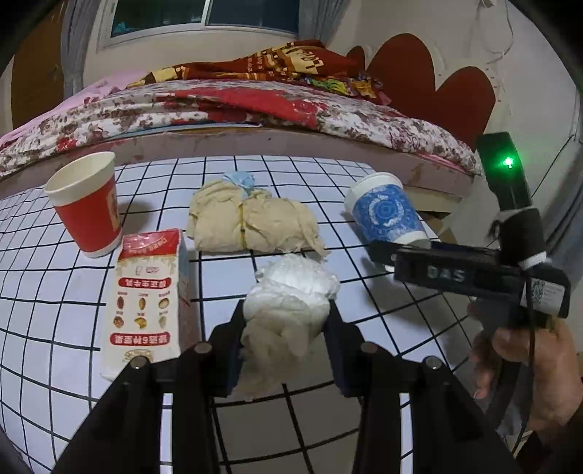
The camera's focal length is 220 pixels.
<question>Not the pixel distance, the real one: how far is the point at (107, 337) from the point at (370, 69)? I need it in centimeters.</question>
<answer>177.1</answer>
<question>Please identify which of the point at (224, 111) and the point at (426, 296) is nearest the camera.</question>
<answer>point at (426, 296)</answer>
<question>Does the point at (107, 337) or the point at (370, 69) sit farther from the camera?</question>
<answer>point at (370, 69)</answer>
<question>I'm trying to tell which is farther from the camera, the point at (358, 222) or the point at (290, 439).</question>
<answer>point at (358, 222)</answer>
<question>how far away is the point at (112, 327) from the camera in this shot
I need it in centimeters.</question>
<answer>9.2</answer>
